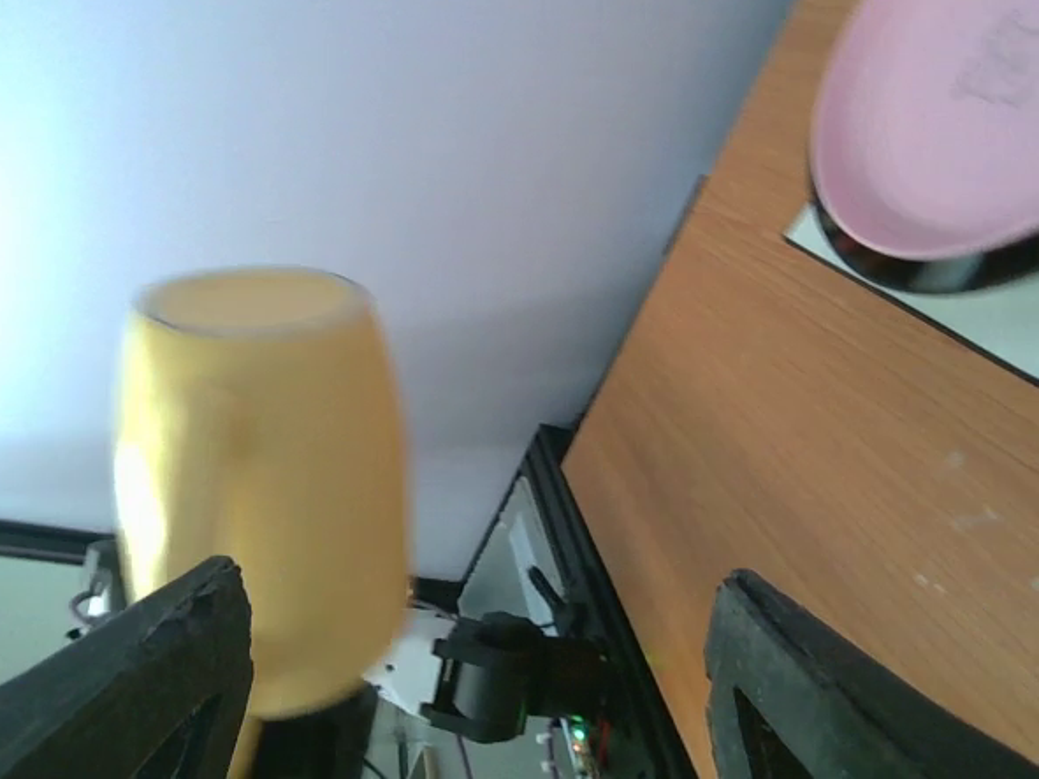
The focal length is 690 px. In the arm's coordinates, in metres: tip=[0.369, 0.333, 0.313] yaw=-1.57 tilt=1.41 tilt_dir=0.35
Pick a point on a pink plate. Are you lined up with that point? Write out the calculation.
Pink plate: at (923, 155)
Going straight down, the gripper lands: right of the image
Gap right in the image ≈ -0.011 m
Gap up in the image ≈ 0.283 m
Image right, in the arm's axes = (cos(yaw), sin(yaw)) = (cos(-1.57), sin(-1.57)) = (0.001, -1.000)
Image up, in the arm's axes = (-sin(yaw), cos(yaw)) = (1.000, 0.001)
Move = gap right × image right + gap up × image up = -0.011 × (0.001, -1.000) + 0.283 × (1.000, 0.001) = (0.283, 0.011) m
Target = tip + move = (0.369, 0.333) + (0.283, 0.011) = (0.652, 0.344) m
Distance to move = √(0.283² + 0.011²) = 0.283 m
Lined up (within 0.02 m)? 0.283 ≥ 0.02, so no
